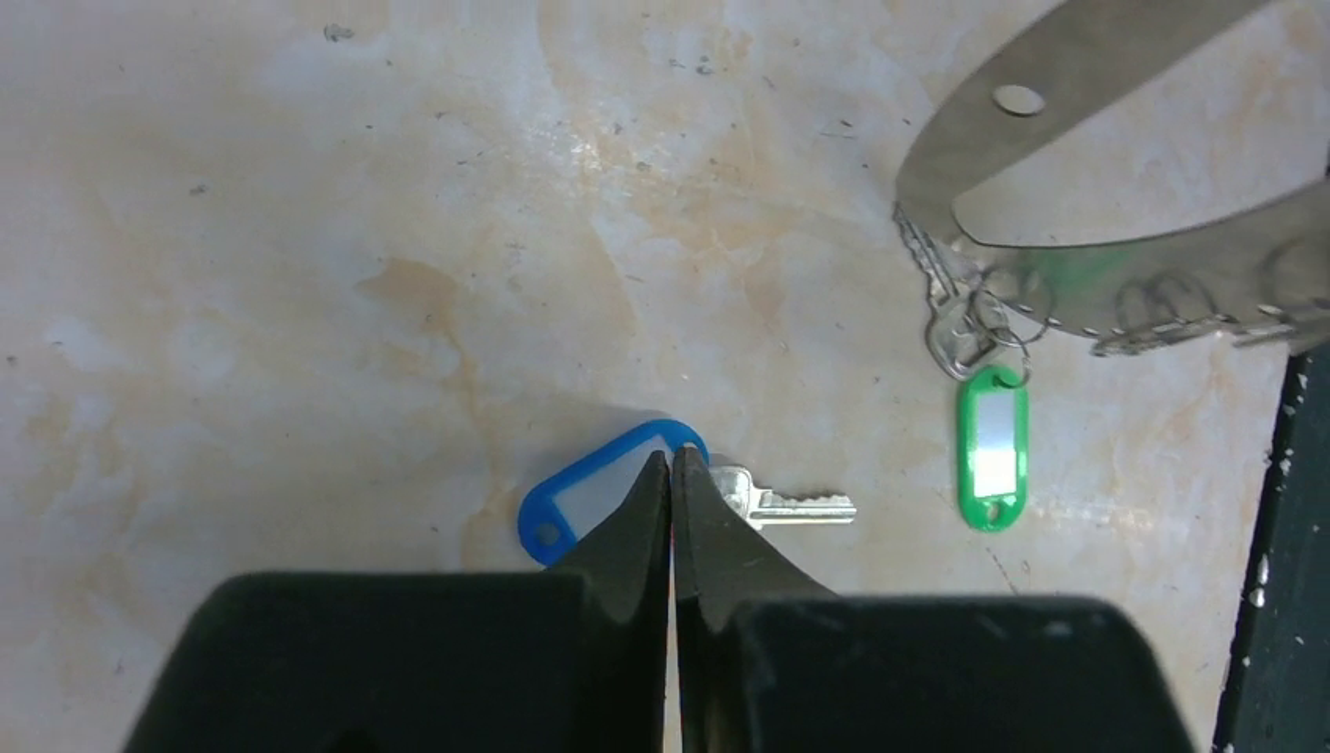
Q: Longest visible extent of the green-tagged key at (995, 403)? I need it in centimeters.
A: 4.9 centimeters
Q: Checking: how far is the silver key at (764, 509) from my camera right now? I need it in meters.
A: 0.180 meters
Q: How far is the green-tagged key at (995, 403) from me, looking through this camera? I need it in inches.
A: 7.6 inches
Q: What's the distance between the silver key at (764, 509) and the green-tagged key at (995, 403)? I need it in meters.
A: 0.075 meters
